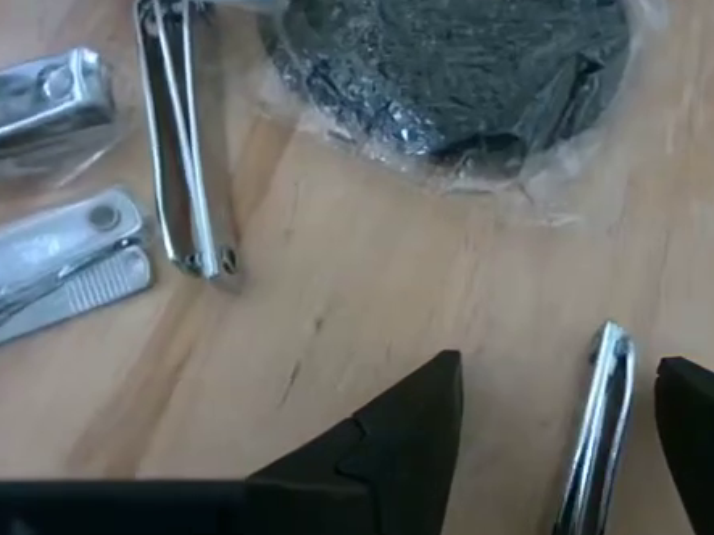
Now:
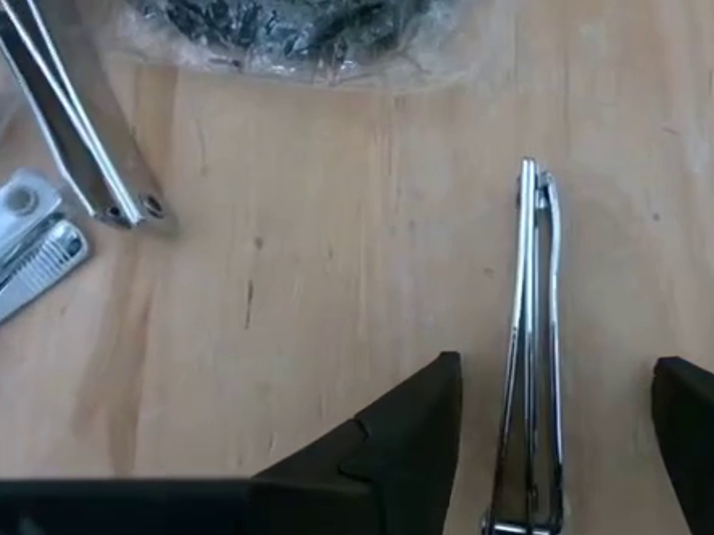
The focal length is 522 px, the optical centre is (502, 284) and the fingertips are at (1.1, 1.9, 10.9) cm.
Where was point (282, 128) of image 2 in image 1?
[382, 219]
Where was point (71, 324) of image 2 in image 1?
[103, 353]
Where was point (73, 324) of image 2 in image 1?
[105, 354]
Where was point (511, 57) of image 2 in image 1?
[617, 213]
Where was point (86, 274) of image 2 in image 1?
[136, 305]
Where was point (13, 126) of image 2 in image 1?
[125, 143]
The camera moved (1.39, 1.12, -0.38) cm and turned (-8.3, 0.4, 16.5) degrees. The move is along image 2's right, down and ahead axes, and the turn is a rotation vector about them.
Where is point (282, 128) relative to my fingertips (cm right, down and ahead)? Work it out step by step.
Same point in image 1: (382, 219)
Lens distortion: small
Corrected for the turn = (382, 219) rotated by (8.3, -0.4, -16.5) degrees = (350, 180)
Parallax in x = 350 - 282 = 68 px
Pixels from centre = 350 - 502 = -152 px
Depth = (focal length * move right - pixels from centre * move ahead) / parallax = (522 * 1.39 - (-152) * (-0.38)) / 68 = (725.58 - 57.76) / 68 = 667.82 / 68 = 9.8 cm
Right of the camera = (x - centre x) * depth / focal length = (282 - 502) * 9.8 / 522 = -4.1 cm
Down from the camera = (y - centre y) * depth / focal length = (128 - 284) * 9.8 / 522 = -2.9 cm
From the fingertips = (right, down, depth) - fingertips = (-4.1, -2.9, 9.8) - (1.1, 1.9, 10.9) = (-5.2, -4.8, -1.1) cm
Would closing now pinch that exact spot? no
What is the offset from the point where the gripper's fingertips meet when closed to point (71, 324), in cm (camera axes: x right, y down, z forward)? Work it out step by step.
Same point in image 1: (103, 353)
Lens distortion: small
Corrected for the turn = (103, 353) rotated by (8.3, -0.4, -16.5) degrees = (132, 387)
Parallax in y = 387 - 324 = 63 px
Pixels from centre = 387 - 284 = 103 px
Depth = (focal length * move down - pixels from centre * move ahead) / parallax = (522 * 1.12 - 103 * (-0.38)) / 63 = (584.64 - (-39.14)) / 63 = 623.78 / 63 = 9.9 cm
Right of the camera = (x - centre x) * depth / focal length = (71 - 502) * 9.9 / 522 = -8.2 cm
Down from the camera = (y - centre y) * depth / focal length = (324 - 284) * 9.9 / 522 = 0.8 cm
From the fingertips = (right, down, depth) - fingertips = (-8.2, 0.8, 9.9) - (1.1, 1.9, 10.9) = (-9.3, -1.1, -1.0) cm
Would closing now pinch that exact spot? no
